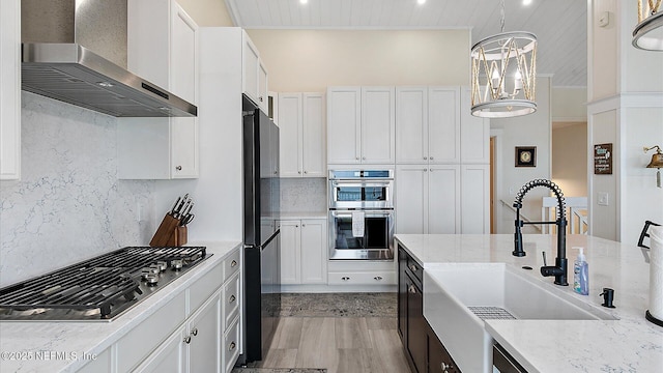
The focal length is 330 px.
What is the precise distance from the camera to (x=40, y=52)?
1042 millimetres

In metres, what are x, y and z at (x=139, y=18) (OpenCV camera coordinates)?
(-1.13, -0.99, 1.91)

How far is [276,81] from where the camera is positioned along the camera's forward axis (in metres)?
4.38

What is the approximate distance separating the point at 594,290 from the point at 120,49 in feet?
8.26

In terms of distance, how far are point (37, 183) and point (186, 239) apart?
1.02 m

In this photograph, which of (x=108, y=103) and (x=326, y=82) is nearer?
(x=108, y=103)

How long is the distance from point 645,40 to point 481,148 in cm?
289

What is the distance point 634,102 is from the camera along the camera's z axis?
2633 millimetres

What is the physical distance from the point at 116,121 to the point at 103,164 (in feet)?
0.96

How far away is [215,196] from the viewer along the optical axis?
7.80 ft

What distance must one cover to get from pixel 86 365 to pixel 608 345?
139cm

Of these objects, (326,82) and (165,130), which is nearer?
(165,130)

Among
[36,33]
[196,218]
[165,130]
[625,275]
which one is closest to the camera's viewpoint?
[36,33]

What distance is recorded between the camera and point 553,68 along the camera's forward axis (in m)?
5.42

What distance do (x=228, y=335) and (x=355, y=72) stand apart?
3546 mm

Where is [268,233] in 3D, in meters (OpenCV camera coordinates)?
(-0.52, 0.39, 2.69)

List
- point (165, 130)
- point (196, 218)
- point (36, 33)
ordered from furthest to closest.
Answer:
1. point (196, 218)
2. point (165, 130)
3. point (36, 33)

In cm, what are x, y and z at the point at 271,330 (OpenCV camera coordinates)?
(-51, 123, 278)

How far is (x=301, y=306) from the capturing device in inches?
140

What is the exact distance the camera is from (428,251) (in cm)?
203

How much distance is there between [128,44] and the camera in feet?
6.15

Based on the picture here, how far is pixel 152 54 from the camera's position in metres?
1.91
